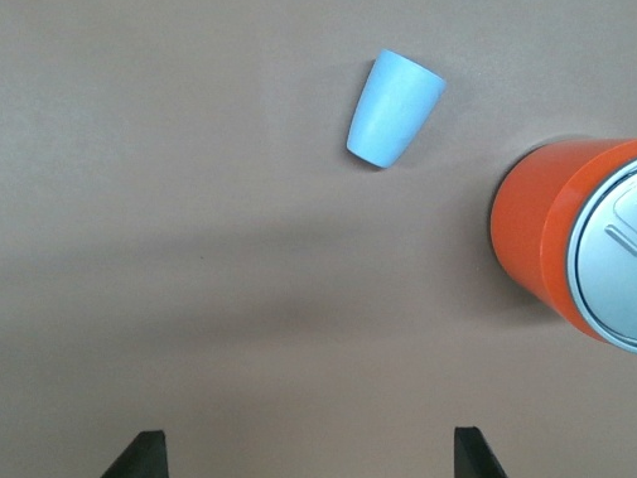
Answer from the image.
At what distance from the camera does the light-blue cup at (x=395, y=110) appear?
49.5 cm, roughly.
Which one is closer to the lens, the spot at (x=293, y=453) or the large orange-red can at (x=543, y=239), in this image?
The large orange-red can at (x=543, y=239) is the nearer one.
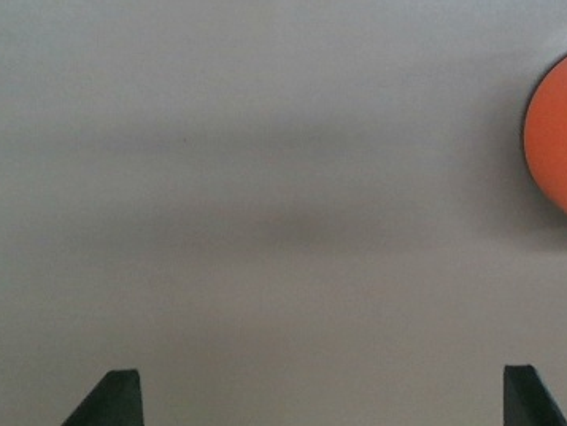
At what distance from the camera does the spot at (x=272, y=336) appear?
70.4 cm, roughly.
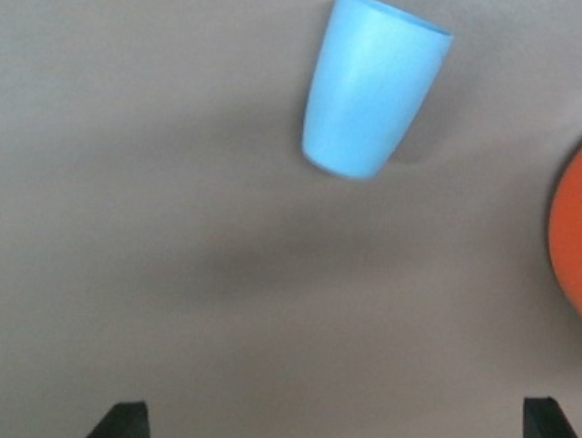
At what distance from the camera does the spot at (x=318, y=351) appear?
50.0 cm, roughly.
